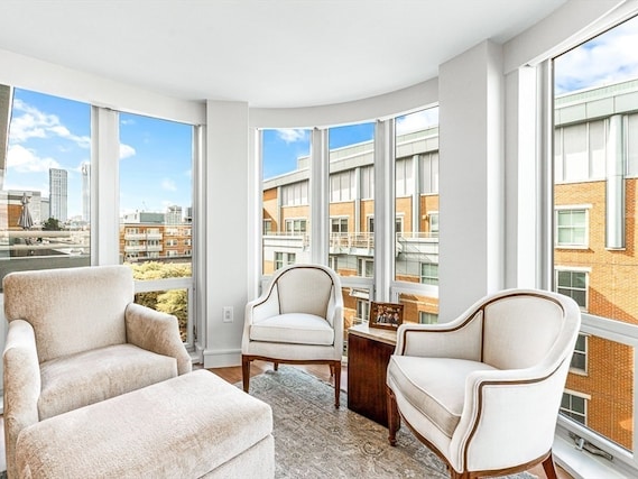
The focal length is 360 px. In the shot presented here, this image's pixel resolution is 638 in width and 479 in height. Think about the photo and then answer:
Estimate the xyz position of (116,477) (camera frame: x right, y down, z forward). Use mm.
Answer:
(-598, 701, 1070)

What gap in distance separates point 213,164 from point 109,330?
5.20 feet

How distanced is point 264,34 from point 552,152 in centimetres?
180

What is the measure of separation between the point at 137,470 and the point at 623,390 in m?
2.04

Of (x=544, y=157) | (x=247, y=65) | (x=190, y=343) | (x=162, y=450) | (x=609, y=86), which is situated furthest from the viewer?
(x=190, y=343)

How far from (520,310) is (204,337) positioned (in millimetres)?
2551

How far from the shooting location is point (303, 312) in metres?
2.99

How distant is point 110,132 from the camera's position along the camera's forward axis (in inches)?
115

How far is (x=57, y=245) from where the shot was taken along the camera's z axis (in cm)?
271

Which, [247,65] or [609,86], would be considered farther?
[247,65]

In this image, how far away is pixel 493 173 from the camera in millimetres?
2169

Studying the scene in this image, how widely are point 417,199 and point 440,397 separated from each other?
1.81 meters

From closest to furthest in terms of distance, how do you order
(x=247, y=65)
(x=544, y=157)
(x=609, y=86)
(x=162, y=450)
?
(x=162, y=450)
(x=609, y=86)
(x=544, y=157)
(x=247, y=65)

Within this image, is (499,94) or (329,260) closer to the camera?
(499,94)

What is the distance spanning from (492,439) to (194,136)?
126 inches

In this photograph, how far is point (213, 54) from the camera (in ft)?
7.72

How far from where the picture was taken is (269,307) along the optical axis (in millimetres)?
2888

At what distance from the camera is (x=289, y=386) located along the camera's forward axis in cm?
272

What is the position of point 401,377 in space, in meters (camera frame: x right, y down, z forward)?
(0.40, 0.67, 1.75)

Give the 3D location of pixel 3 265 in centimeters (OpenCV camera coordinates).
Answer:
(-215, 18, 248)

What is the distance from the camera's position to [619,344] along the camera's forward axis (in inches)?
66.5

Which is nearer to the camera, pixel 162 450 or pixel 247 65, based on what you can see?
pixel 162 450

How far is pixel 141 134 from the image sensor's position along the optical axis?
311 cm
